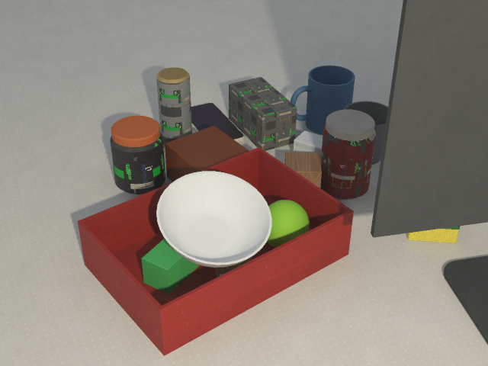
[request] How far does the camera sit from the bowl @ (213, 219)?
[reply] 947 mm.
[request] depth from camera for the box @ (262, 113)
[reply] 1155 mm.
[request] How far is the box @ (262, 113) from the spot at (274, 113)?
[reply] 20 mm.
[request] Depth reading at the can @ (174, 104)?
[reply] 1135 mm.
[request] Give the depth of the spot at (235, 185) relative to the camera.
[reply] 946 mm.
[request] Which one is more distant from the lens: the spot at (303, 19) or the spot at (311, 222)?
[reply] The spot at (303, 19).
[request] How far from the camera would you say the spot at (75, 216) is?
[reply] 1043 mm.
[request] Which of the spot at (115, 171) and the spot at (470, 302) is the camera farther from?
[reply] The spot at (115, 171).
